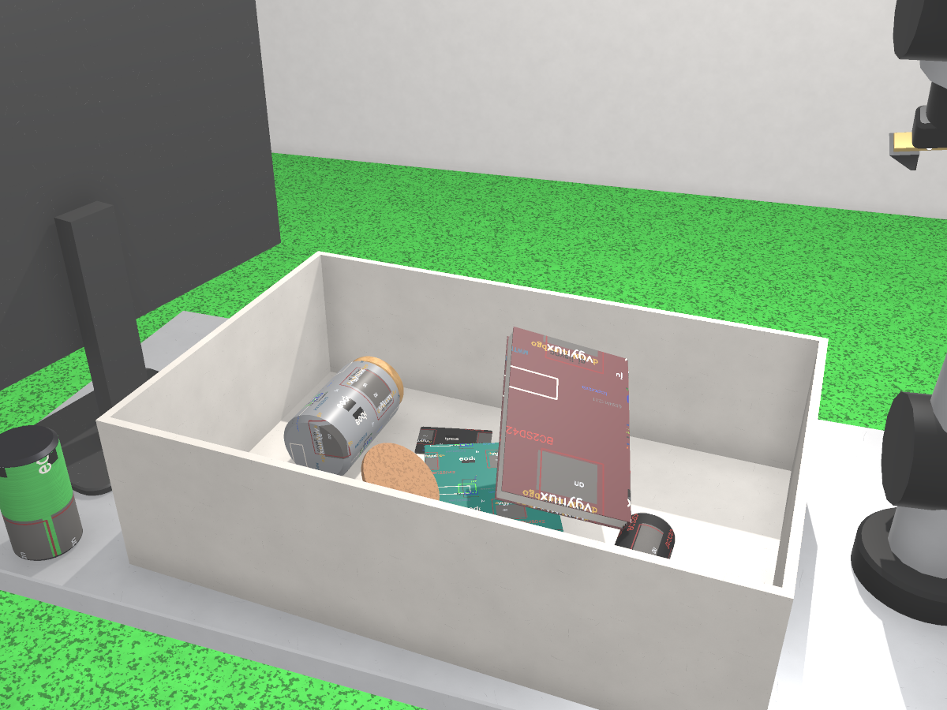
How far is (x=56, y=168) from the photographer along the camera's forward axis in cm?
95.5

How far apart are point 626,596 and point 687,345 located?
39.2cm

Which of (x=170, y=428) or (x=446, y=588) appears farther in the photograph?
(x=170, y=428)

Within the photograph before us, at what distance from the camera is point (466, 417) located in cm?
114.8

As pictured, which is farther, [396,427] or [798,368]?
[396,427]

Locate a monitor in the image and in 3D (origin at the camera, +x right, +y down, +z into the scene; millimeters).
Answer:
[121, 184], at (-384, -186, 1032)

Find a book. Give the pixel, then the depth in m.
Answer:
(565, 431), 0.925 m

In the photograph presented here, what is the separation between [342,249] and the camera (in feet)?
12.072

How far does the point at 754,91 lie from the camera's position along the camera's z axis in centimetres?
394.0

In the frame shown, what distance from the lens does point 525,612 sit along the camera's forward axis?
75.9 cm

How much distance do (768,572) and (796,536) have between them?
223 mm

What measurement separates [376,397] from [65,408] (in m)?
0.396

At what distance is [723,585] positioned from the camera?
2.209 feet

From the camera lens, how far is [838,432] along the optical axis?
3.704 ft

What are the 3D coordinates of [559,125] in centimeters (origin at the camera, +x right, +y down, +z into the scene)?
(38.7, -103.0, 423.7)

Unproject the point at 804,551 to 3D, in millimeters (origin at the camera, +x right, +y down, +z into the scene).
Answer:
(332, 197, 948)

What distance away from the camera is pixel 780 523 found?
0.981m

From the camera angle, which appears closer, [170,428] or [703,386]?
[170,428]

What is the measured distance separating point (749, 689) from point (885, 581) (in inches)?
9.45
